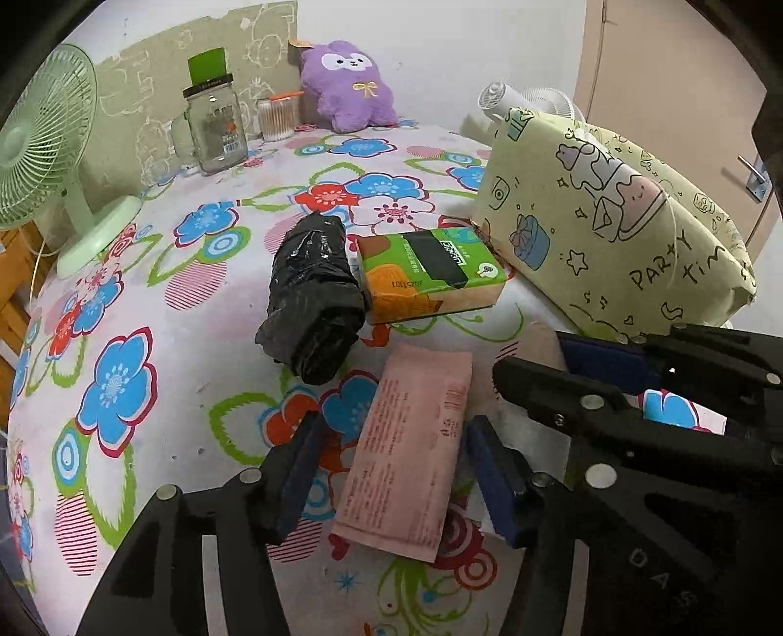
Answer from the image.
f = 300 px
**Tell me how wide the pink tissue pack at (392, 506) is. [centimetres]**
3.8 cm

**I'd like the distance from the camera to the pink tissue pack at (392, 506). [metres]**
0.098 m

